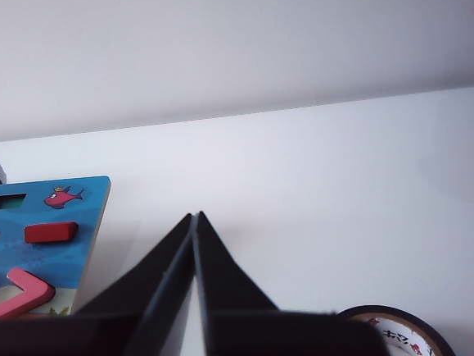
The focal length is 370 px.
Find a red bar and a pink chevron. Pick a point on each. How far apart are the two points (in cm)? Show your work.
Red bar: at (51, 231), depth ~ 24.5 cm
Pink chevron: at (38, 291), depth ~ 21.5 cm
Gap in the image plane ~ 2.9 cm
Depth gap = 24.5 - 21.5 = 3.0 cm
Straight-line distance = sqrt(gap in the image plane**2 + depth gap**2) = sqrt(2.9**2 + 3.0**2) = 4.2 cm
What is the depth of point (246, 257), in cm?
27.3
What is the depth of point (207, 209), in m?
0.333
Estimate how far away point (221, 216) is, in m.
0.322
